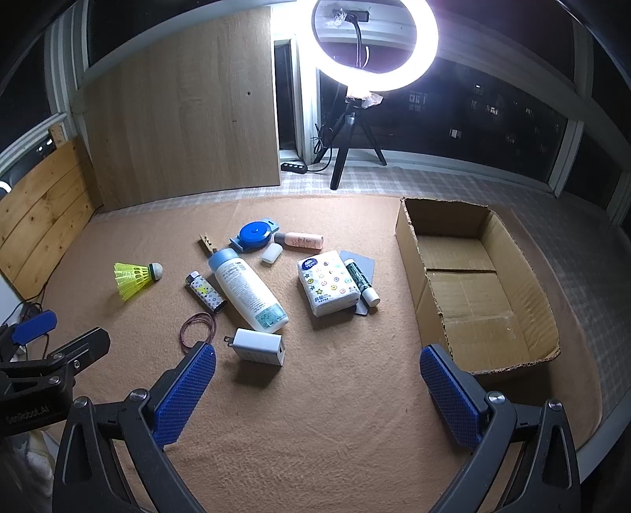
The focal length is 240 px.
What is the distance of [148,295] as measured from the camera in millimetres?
314

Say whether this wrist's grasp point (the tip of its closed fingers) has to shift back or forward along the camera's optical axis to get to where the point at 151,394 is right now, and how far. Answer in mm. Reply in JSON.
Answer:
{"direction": "back", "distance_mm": 65}

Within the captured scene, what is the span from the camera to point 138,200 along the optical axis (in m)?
0.513

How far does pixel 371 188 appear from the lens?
0.489 metres

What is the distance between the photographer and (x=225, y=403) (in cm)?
21.9

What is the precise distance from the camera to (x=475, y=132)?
1.704 ft

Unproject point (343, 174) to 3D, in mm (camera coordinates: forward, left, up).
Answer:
(536, -63, 232)

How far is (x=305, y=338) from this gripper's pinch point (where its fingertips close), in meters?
0.147

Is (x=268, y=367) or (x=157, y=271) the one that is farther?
(x=157, y=271)

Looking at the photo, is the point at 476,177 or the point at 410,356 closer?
the point at 410,356

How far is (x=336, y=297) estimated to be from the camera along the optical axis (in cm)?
27.1

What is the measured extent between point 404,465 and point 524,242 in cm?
47.6

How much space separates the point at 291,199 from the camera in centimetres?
46.1

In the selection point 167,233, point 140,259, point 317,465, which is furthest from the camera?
point 167,233

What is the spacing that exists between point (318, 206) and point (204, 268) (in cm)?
23.0

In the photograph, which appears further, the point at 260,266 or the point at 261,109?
the point at 261,109

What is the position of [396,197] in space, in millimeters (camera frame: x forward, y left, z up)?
(457, -162, 153)

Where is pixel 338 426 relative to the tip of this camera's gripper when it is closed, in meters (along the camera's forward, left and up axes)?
(0.074, -0.020, -0.113)

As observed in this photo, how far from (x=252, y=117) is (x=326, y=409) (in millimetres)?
512

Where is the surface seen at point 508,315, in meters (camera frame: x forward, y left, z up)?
(0.261, -0.271, -0.059)

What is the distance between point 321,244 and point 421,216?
16.5 centimetres

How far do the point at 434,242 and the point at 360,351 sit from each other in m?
0.221

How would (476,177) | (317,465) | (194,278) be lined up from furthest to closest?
(476,177)
(194,278)
(317,465)

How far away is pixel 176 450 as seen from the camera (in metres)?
0.176

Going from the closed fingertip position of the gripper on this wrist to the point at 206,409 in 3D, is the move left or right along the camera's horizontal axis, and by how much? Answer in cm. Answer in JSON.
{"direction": "left", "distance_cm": 12.0}

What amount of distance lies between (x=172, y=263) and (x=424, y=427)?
0.428 m

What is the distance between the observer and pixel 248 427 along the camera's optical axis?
0.203 meters
